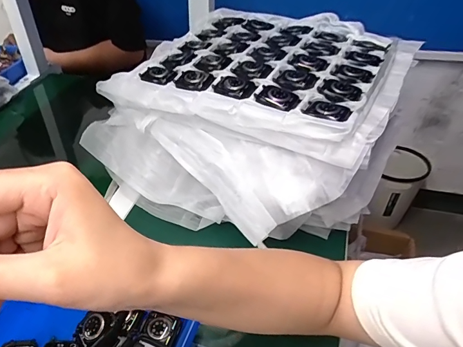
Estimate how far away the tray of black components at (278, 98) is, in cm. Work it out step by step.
Edge pixels: (98, 84), (359, 157)
True span: about 35.1 cm
Apparent span = sqrt((359 - 98)^2 + (157 - 84)^2) = 271 px
Focal length: about 360 px
Depth = focal length * true span / apparent span = 360 * 35.1 / 271 = 46.6 cm
